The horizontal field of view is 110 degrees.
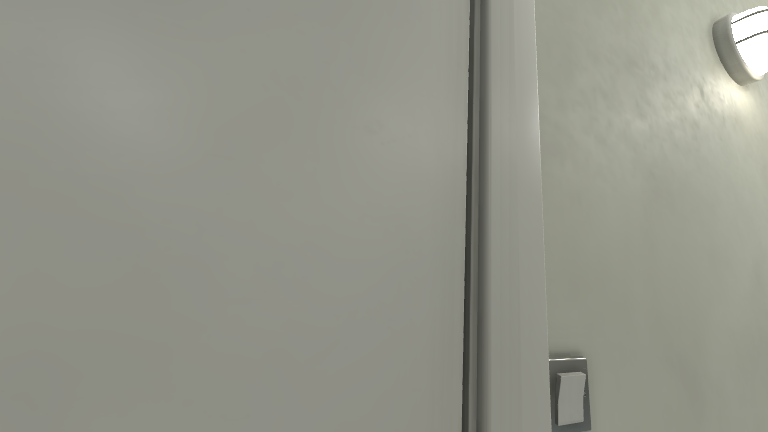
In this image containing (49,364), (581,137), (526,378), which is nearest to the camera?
(49,364)

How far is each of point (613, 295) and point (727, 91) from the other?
761 mm

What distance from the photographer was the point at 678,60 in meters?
0.63

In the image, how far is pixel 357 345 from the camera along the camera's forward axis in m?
0.16

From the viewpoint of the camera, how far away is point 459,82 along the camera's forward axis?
0.22 meters

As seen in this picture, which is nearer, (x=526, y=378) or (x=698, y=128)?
(x=526, y=378)

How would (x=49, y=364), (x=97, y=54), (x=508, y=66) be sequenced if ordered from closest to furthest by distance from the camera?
(x=49, y=364), (x=97, y=54), (x=508, y=66)

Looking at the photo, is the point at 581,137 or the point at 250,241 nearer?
the point at 250,241

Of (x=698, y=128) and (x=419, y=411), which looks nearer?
(x=419, y=411)

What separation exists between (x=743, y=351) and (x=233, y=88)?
3.026 feet

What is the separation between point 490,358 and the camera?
0.17 meters

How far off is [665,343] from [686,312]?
0.09m

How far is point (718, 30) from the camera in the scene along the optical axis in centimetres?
72.1

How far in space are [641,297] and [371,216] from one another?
0.51 metres

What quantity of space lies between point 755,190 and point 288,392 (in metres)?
1.11

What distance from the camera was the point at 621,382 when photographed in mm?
386

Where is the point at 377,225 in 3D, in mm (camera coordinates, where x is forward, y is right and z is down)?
(174, -4, 6)

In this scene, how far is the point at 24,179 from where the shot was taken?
0.12 meters

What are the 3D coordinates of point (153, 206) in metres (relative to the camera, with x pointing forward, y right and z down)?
(0.133, -0.112, -0.005)

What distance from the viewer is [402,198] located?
0.18 meters

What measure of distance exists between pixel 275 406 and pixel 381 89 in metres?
0.20

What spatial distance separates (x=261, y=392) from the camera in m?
0.14

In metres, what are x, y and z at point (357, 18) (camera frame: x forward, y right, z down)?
(0.194, -0.019, -0.141)
